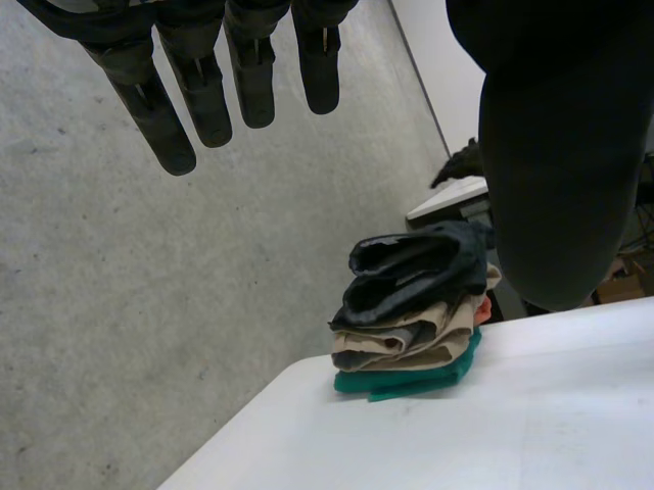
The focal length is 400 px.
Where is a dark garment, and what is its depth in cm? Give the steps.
Location: (436, 264)
Edges: (403, 234), (420, 309)
Apparent span = √((420 - 403)² + (309 - 234)²) = 77 px
Actual span ≈ 11.1 cm
Depth = focal length · actual span / apparent span = 400 · 11.1 / 77 = 57.7 cm
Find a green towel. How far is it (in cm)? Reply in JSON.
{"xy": [386, 385], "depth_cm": 60.0}
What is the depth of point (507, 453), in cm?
39.8
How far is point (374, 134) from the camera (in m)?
1.74
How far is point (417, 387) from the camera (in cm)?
57.6
